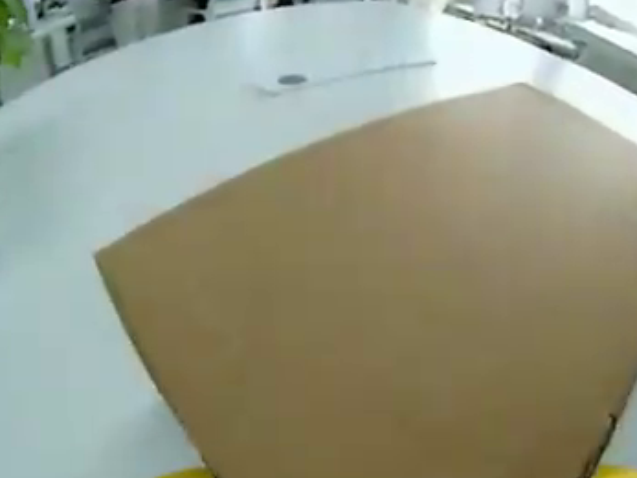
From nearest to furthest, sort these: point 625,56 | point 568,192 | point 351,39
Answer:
point 568,192
point 351,39
point 625,56

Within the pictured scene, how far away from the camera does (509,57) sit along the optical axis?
0.655 metres

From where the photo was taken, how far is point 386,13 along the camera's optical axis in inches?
35.33

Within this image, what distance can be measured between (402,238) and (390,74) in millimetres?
455

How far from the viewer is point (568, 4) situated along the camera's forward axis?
2.936 metres

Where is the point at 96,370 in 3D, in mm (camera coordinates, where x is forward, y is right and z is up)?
(191, -134, -68)

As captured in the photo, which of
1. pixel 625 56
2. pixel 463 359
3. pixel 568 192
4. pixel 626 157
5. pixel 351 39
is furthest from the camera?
pixel 625 56

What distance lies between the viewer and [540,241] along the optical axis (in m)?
0.122

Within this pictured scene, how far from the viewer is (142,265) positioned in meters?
0.118

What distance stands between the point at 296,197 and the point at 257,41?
0.648 m

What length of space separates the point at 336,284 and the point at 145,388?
14.0cm

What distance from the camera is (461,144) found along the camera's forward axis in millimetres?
168

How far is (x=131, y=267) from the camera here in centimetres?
11.9

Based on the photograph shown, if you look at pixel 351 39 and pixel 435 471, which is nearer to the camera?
pixel 435 471

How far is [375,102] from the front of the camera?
42.8cm

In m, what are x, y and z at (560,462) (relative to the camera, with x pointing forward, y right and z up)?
(0.067, 0.055, -0.052)

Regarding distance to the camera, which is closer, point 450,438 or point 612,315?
point 450,438

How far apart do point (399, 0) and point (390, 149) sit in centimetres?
361.6

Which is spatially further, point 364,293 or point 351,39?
point 351,39

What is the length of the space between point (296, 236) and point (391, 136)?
0.076m

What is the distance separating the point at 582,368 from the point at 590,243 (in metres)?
0.060

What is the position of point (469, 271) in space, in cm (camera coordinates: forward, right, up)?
(11.1, 4.5, -0.9)

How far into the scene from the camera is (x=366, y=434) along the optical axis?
7.7 centimetres
